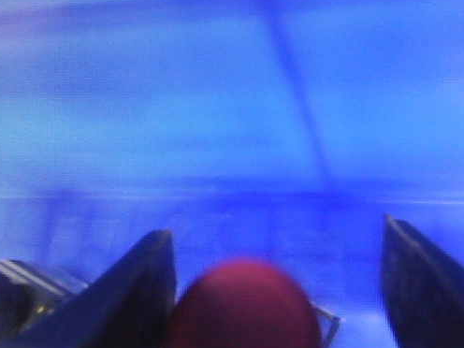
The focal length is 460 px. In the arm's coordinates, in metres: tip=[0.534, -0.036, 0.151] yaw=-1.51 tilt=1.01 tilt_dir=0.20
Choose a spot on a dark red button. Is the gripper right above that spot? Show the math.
Dark red button: pixel (243, 311)
Going straight down, the gripper lands at: (320, 324)
Offset right in the picture: about -0.006 m
Offset up in the picture: about -0.016 m (measured in the arm's xy plane; from this camera angle, the point appears above the landing spot)
Picture right, in the arm's axes = (cos(yaw), sin(yaw)) = (cos(-1.51), sin(-1.51)) = (0.061, -0.998)
Picture up, in the arm's axes = (-sin(yaw), cos(yaw)) = (0.998, 0.061)
Move = offset right * picture right + offset up * picture up = -0.006 * (0.061, -0.998) + (-0.016) * (0.998, 0.061) = (-0.016, 0.005) m
Goal = tip + move = (0.534, -0.036) + (-0.016, 0.005) = (0.518, -0.031) m
Length of the move = sqrt((-0.016)^2 + 0.005^2) = 0.017 m
Lined up (within 0.02 m)? 0.017 < 0.02, so yes
